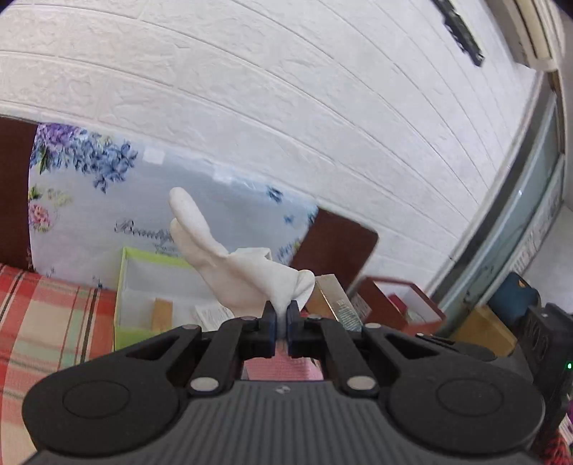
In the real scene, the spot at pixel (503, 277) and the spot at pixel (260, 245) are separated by 182.4 centimetres, point to point.
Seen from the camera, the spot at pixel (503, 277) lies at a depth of 136.1 centimetres.
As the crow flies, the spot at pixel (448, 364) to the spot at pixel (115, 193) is 40.3 centimetres.
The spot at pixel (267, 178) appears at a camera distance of 43.6 centimetres.
